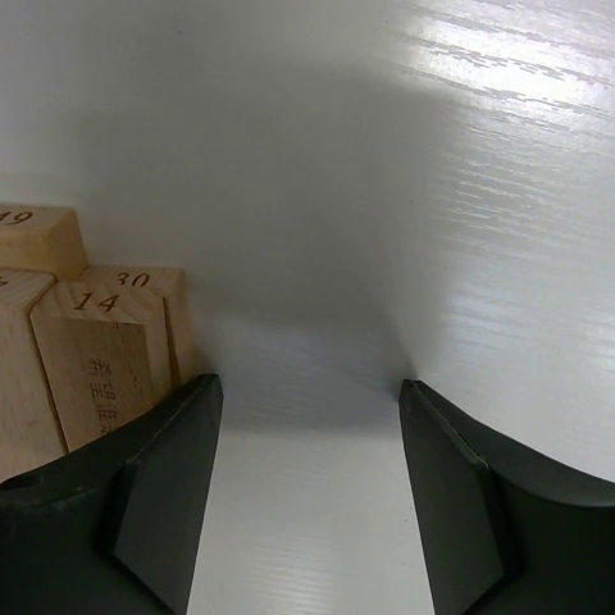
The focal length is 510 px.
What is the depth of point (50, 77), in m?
0.104
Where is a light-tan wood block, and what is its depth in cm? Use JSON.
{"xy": [28, 237], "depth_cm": 11.2}
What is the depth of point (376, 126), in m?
0.108
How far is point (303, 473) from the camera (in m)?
0.171
